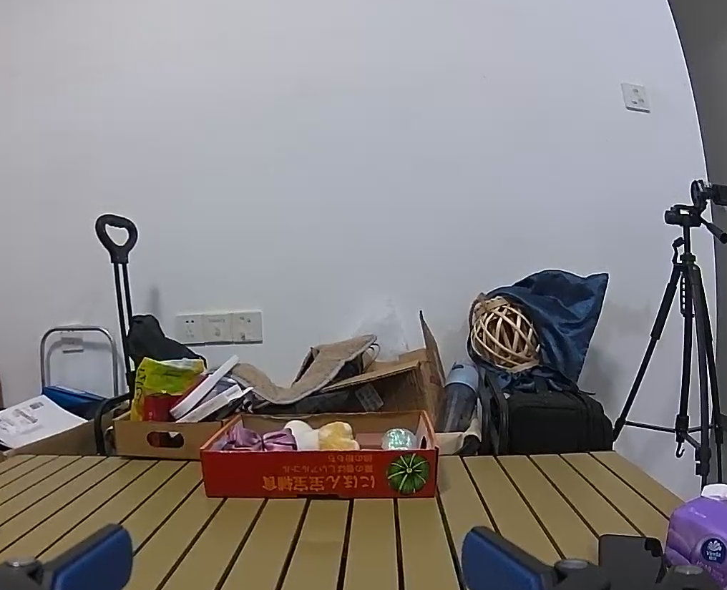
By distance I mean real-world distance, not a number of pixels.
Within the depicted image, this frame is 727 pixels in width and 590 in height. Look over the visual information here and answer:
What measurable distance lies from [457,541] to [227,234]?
1.168 metres

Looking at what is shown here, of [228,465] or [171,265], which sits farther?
[171,265]

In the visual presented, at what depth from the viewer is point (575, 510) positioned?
2.018ft

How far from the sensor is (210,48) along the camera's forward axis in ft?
4.939

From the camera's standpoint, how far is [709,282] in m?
1.404

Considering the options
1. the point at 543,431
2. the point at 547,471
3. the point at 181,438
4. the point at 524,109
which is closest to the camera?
the point at 547,471

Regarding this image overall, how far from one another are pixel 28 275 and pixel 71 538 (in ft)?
4.283

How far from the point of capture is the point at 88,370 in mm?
1506

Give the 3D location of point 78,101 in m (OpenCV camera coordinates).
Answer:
(-0.909, -0.697, 1.521)

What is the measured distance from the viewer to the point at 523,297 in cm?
128.8

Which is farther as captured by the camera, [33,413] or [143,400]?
[33,413]

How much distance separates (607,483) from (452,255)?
2.815 ft

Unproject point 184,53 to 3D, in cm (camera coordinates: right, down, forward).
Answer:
(-53.1, -79.5, 150.9)

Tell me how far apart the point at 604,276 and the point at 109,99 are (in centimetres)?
153.9

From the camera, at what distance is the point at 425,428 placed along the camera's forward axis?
827mm

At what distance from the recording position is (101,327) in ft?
4.942

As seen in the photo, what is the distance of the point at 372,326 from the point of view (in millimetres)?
1471
